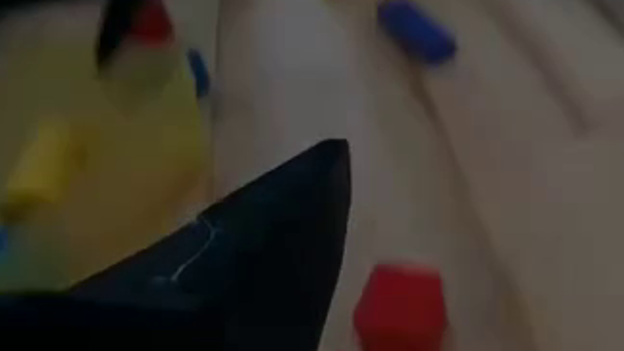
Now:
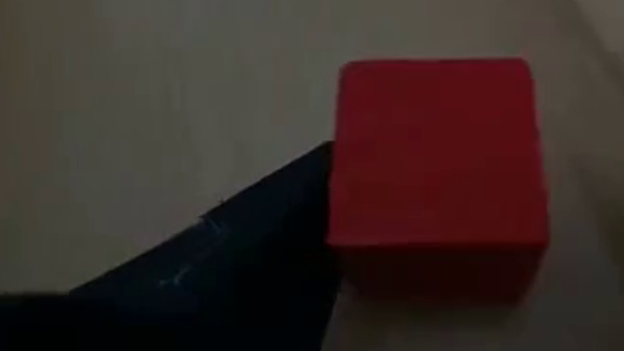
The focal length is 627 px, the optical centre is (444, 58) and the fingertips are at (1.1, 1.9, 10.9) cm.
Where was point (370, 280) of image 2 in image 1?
[371, 349]
